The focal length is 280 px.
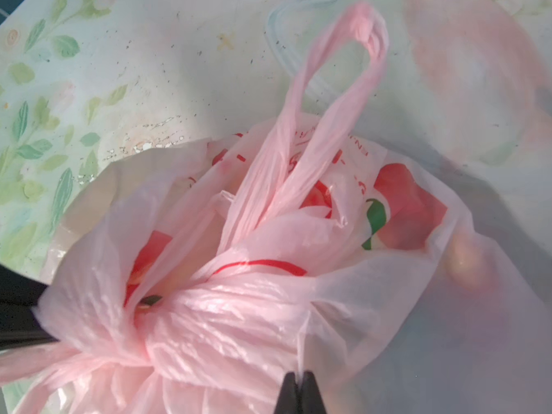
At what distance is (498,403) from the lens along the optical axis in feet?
0.512

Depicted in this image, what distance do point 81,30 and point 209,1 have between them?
0.175 meters

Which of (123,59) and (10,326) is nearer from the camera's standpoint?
(10,326)

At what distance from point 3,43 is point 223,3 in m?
0.330

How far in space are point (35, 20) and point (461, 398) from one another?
60.3cm

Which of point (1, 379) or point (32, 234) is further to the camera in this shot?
point (32, 234)

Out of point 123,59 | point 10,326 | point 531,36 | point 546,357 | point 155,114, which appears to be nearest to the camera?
point 10,326

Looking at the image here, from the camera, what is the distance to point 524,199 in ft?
0.586

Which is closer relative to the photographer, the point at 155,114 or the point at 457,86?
the point at 457,86

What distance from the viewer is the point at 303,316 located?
0.351ft

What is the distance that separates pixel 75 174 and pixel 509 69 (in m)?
0.414

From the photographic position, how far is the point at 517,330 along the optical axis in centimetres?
16.2

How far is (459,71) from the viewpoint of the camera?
0.699ft

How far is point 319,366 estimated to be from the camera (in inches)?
4.07

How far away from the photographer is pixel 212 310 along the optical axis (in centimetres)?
11.7

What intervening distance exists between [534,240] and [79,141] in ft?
1.409

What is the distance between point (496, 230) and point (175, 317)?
0.206m

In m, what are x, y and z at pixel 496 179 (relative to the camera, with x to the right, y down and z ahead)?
(0.156, -0.018, 0.187)

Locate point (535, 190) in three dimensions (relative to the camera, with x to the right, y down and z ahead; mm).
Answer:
(177, -11, 178)

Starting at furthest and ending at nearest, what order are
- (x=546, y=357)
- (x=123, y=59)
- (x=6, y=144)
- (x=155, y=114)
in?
(x=6, y=144) > (x=123, y=59) > (x=155, y=114) > (x=546, y=357)

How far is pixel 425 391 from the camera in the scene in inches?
6.63

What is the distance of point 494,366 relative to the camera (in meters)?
0.162

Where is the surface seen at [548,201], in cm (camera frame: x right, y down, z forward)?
(18.3, -0.4, 17.4)
